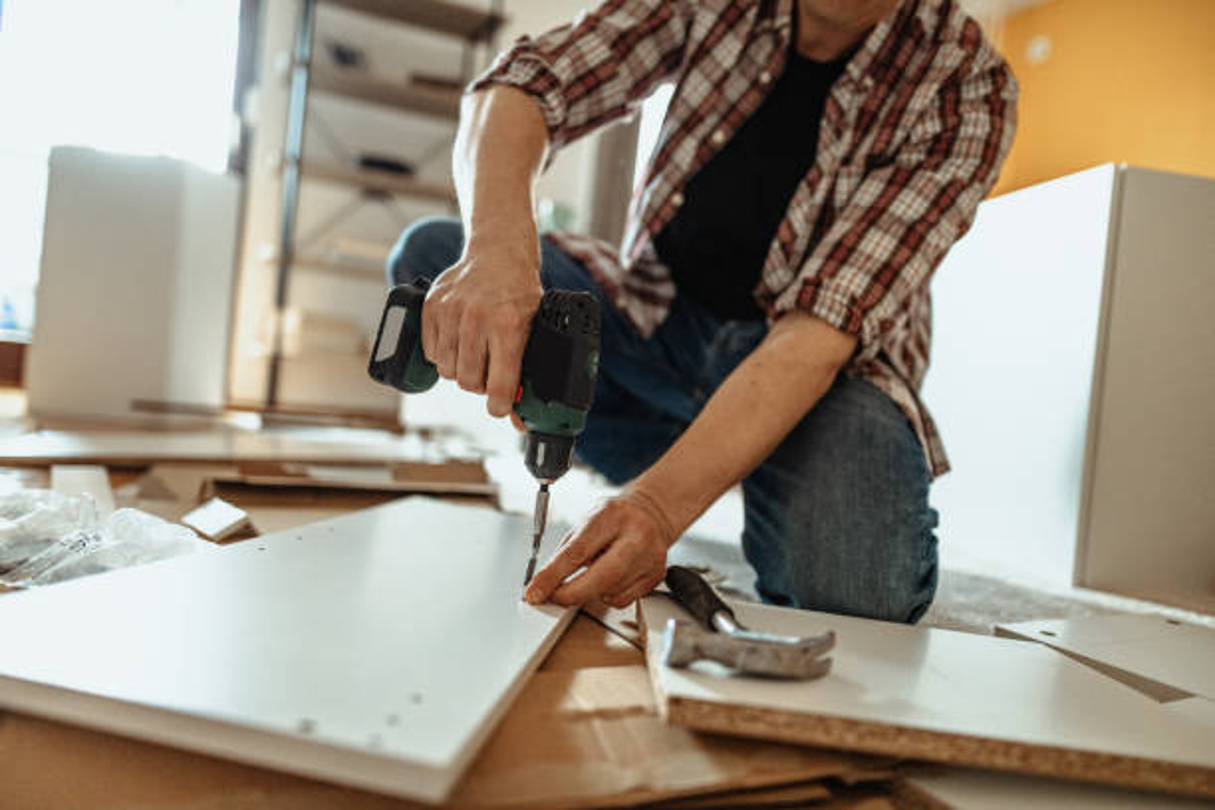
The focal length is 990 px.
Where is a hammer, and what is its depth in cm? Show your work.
Position in the image: (735, 636)
Edge pixels: (670, 620), (826, 672)
Size in pixels = sqrt((826 - 670)^2 + (672 - 620)^2) = 164 px
Physical size ≈ 10.9 cm
Distance = focal length * physical size / size in pixels = 990 * 10.9 / 164 = 65.8 cm
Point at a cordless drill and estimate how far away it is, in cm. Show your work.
Position in the image: (539, 378)
Edge pixels: (384, 310), (586, 413)
Size in pixels = sqrt((586 - 384)^2 + (413 - 310)^2) = 227 px
Physical size ≈ 19.2 cm
Distance = focal length * physical size / size in pixels = 990 * 19.2 / 227 = 83.7 cm
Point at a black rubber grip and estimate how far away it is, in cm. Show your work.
Position in the image: (695, 596)
Edge pixels: (668, 568), (735, 620)
Size in pixels = sqrt((735 - 668)^2 + (620 - 568)^2) = 85 px
Physical size ≈ 7.0 cm
Distance = focal length * physical size / size in pixels = 990 * 7.0 / 85 = 81.5 cm
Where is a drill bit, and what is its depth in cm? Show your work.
Position in the image: (537, 531)
Edge pixels: (527, 586), (544, 483)
Size in pixels = sqrt((544 - 527)^2 + (586 - 483)^2) = 104 px
Physical size ≈ 9.3 cm
Distance = focal length * physical size / size in pixels = 990 * 9.3 / 104 = 88.5 cm
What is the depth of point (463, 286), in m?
0.874
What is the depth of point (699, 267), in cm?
130.3
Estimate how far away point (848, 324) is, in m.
1.016
